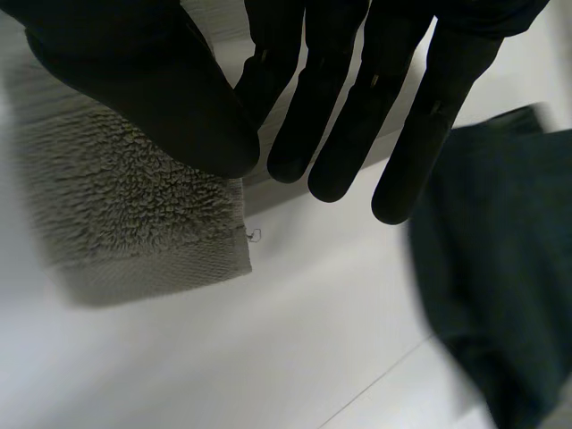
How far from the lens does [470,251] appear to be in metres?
0.26

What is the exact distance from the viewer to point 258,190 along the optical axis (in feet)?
0.66

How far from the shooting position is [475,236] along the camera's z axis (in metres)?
0.26

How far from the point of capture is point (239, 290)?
196mm

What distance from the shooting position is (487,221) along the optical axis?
258mm

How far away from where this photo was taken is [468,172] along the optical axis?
25.7 cm

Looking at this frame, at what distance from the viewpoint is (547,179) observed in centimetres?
29.2

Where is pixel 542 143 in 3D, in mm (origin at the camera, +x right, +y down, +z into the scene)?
(220, -58, 295)

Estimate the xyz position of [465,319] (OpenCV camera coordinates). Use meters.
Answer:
(0.141, 0.084, 0.271)

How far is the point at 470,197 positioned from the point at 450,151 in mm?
36

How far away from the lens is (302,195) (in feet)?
0.70

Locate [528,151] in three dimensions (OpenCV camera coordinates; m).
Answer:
(0.203, -0.050, 0.288)

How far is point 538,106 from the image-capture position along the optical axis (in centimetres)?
35.5
